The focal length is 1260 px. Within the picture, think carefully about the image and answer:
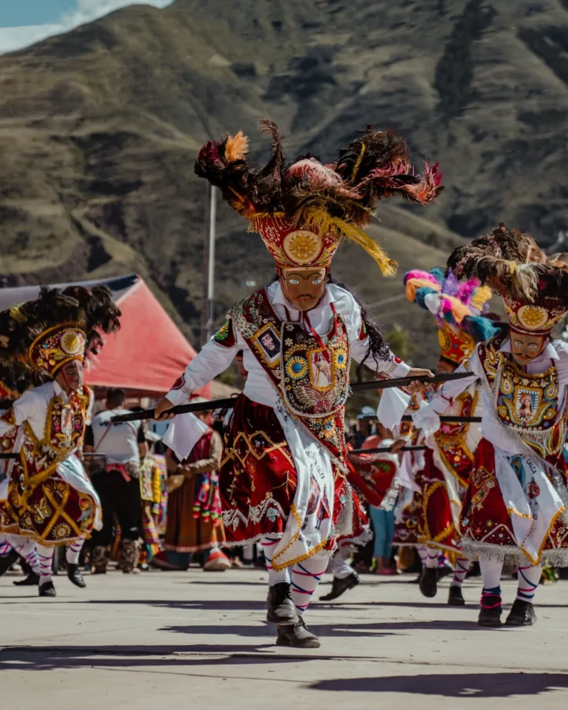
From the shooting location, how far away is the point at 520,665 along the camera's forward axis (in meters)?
5.20

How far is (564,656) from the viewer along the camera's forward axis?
557 cm

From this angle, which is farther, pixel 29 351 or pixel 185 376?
pixel 29 351

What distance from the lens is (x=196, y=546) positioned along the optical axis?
14.5 meters

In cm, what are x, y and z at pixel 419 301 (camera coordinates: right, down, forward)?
(108, -43, 1005)

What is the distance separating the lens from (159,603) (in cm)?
890

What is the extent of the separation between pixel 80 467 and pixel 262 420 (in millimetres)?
4536

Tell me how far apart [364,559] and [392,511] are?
82 centimetres

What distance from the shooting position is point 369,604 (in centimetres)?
918

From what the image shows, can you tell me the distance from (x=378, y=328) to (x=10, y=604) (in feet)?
12.4

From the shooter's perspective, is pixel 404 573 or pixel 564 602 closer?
pixel 564 602

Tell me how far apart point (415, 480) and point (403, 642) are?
4.10 metres

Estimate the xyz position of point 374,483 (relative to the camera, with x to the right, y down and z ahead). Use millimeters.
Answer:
(736, 1042, 10219)

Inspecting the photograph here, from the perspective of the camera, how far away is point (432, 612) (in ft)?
27.7

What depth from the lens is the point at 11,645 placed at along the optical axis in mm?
5859

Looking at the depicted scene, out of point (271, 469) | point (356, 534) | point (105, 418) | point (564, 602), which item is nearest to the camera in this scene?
point (271, 469)

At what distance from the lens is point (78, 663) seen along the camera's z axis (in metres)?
5.18

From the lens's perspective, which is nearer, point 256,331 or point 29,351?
point 256,331

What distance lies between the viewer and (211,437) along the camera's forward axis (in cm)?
1441

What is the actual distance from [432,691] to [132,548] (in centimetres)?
985

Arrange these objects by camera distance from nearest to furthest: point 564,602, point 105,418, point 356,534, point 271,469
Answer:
1. point 271,469
2. point 356,534
3. point 564,602
4. point 105,418

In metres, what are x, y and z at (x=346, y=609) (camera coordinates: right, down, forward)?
(0.42, 1.73, 8.58)

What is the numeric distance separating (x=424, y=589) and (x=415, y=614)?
1.56 meters
